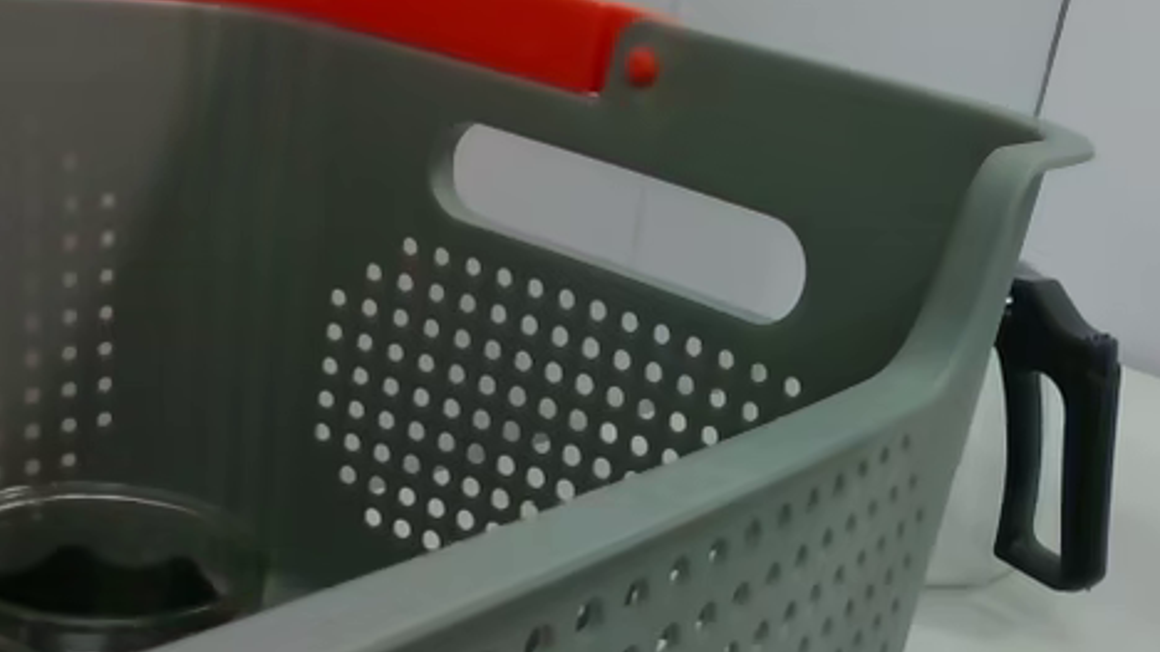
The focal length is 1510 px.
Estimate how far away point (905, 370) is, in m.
0.254
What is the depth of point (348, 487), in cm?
44.1
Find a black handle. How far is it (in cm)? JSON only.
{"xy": [1047, 340], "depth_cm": 51.0}
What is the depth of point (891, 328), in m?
0.347
